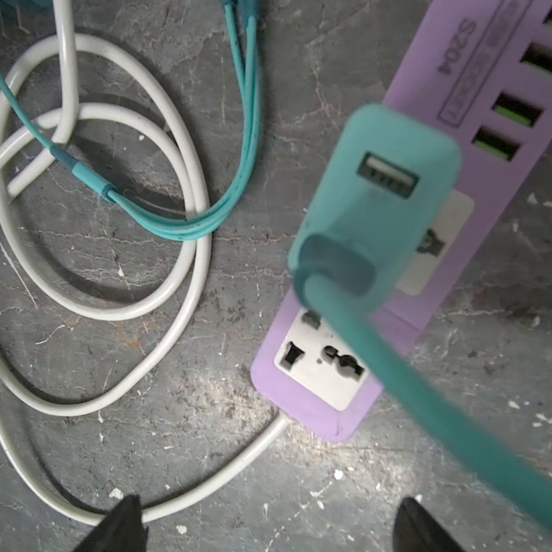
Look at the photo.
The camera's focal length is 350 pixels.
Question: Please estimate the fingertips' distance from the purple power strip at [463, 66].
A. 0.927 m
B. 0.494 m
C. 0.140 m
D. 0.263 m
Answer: C

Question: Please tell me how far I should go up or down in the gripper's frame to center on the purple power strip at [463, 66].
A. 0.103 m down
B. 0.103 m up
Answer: B

